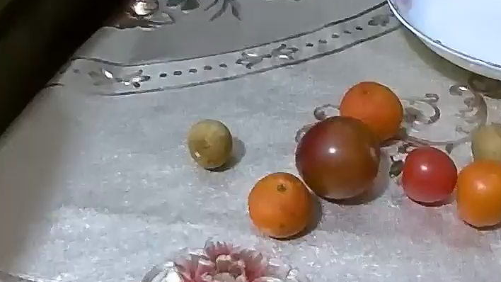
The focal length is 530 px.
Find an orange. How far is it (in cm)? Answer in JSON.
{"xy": [372, 112], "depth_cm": 28.1}
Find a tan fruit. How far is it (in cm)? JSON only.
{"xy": [495, 146], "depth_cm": 26.7}
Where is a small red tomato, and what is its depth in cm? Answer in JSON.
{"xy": [429, 176], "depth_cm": 25.5}
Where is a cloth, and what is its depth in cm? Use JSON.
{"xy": [85, 188], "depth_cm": 27.3}
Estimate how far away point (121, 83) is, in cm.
33.2
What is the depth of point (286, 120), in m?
0.31
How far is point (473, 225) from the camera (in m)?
0.25
